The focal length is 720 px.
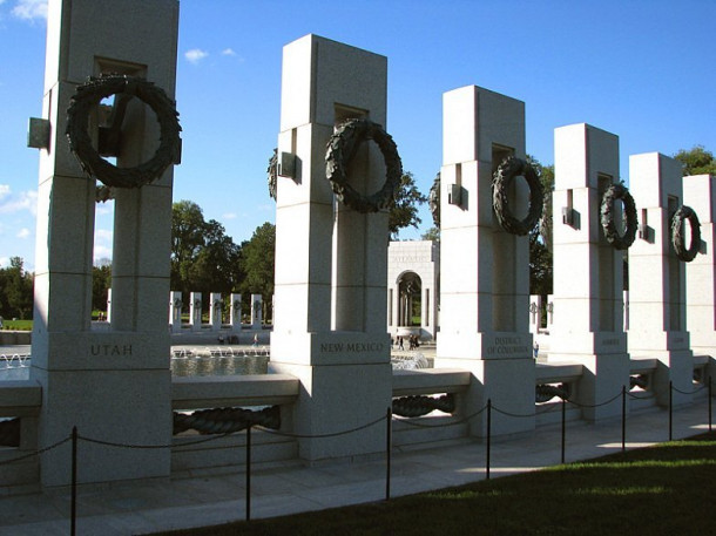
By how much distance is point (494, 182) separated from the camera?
1453 centimetres

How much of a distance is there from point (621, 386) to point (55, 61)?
1447 cm

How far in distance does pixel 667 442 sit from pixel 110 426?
1011 centimetres

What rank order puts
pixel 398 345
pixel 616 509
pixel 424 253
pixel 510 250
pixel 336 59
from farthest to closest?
pixel 424 253, pixel 398 345, pixel 510 250, pixel 336 59, pixel 616 509

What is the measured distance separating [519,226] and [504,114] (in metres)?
2.38

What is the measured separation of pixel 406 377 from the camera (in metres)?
13.0

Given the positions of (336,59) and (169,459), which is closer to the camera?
(169,459)

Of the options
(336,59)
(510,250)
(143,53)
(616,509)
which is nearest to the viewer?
(616,509)

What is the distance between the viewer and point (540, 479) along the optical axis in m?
10.3

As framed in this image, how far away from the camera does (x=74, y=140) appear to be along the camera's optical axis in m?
9.24

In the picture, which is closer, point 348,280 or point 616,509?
point 616,509

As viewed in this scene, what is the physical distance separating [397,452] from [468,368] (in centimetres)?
258

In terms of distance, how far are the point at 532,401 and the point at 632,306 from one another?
807cm

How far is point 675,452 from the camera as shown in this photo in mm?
12461

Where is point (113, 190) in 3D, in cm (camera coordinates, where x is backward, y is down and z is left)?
(-1027, -110, 348)

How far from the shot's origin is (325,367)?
11445mm

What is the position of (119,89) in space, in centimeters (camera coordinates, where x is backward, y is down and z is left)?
(-961, -238, 318)

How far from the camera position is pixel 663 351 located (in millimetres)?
20078

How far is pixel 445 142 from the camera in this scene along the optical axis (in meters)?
15.1

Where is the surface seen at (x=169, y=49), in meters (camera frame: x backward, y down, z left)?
(-10.45, -3.16, 2.73)

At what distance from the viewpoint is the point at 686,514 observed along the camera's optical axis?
8312 mm

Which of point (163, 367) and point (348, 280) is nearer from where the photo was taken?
point (163, 367)

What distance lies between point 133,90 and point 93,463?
4960 mm
